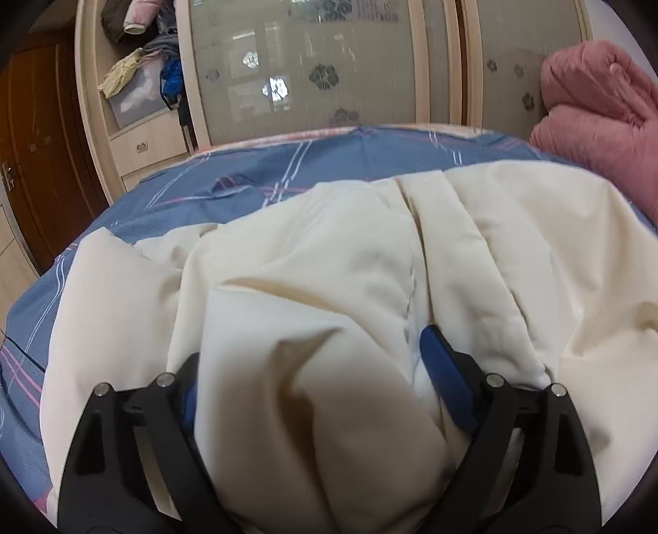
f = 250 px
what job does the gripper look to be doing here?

It seems to be handling or folding a cream-coloured piece of fabric on a bed.

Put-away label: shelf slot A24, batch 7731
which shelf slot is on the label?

Slot A24

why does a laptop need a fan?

It moves hot air away from the processor and other parts so they don't overheat.

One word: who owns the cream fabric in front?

Unknown

Which object lies further away from the lens, pixel (158, 122) or the blue plaid bed sheet at pixel (255, 173)?

pixel (158, 122)

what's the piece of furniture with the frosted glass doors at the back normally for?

Storing clothes and household items

